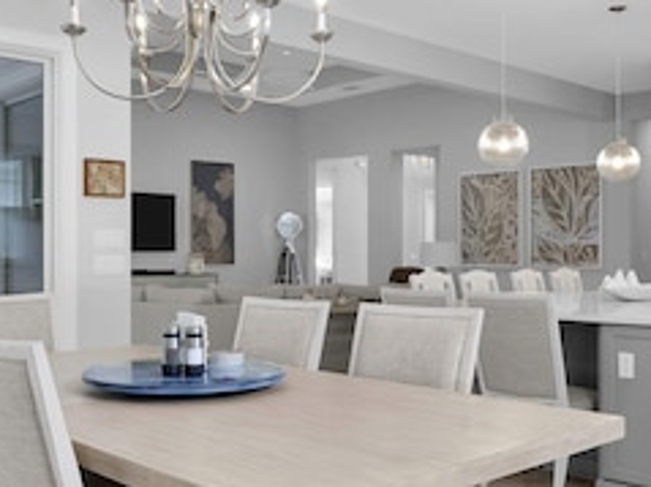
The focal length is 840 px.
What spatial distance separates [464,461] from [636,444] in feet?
7.71

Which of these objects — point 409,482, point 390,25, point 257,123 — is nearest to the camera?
point 409,482

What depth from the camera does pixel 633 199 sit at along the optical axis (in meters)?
8.20

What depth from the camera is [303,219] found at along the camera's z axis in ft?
33.3

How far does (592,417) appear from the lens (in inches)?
70.9

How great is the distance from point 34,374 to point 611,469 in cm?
284

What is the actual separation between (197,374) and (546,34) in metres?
5.00

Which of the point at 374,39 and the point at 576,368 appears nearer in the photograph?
the point at 576,368

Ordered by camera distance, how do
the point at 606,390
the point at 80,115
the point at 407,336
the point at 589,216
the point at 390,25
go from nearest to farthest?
the point at 407,336 → the point at 606,390 → the point at 80,115 → the point at 390,25 → the point at 589,216

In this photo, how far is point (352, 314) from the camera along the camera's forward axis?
556 cm

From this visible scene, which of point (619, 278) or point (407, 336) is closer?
point (407, 336)

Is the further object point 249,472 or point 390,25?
point 390,25

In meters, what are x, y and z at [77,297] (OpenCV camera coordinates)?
(-1.30, 0.29, 4.35)

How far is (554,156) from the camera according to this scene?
8.64 m

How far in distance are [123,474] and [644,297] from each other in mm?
3789

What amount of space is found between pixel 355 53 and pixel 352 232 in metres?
4.22

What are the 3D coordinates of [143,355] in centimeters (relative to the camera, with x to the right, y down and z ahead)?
(-66, 40, 298)

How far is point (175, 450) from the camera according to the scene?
154 cm

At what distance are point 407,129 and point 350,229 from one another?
1505 mm

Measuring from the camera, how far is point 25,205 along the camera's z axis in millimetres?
4328

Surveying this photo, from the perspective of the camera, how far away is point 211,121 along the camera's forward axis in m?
9.36

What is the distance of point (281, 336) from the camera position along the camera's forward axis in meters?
2.94

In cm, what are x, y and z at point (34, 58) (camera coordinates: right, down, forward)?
(-150, -95, 430)
